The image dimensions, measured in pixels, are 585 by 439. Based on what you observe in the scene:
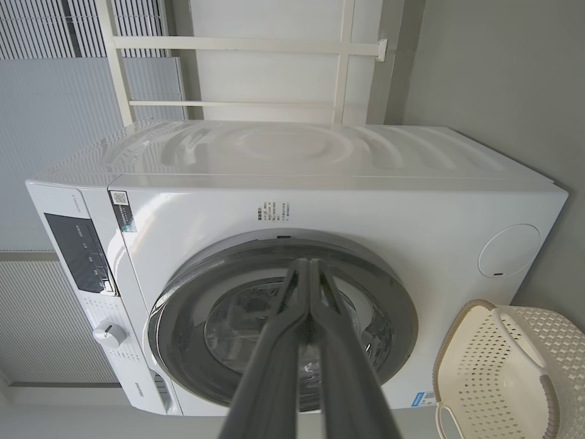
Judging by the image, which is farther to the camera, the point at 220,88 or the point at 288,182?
the point at 220,88

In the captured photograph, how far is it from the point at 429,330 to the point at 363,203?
31.5cm

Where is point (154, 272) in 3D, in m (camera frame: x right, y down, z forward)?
(-0.213, 0.083, 0.467)

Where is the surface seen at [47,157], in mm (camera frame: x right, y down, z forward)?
(-962, -243, 1172)

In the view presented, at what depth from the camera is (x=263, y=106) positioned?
1.11 m

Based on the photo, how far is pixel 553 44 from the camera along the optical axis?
0.46 metres

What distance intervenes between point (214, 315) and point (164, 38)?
88.8cm

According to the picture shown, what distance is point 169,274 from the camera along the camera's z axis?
470 mm

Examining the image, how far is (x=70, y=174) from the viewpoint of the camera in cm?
43.3

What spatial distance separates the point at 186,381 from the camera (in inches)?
21.25

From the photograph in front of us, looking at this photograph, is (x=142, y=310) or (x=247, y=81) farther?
(x=247, y=81)

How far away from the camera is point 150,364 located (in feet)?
1.91

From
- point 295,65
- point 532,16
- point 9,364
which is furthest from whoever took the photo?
point 9,364

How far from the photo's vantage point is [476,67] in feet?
2.20

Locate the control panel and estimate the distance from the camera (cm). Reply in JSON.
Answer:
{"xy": [78, 250], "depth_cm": 45.2}

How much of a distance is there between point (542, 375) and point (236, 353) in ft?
1.58

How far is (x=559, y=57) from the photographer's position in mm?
448

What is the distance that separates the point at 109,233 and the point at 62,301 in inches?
57.17

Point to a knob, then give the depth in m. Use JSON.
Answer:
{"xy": [110, 333], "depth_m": 0.522}
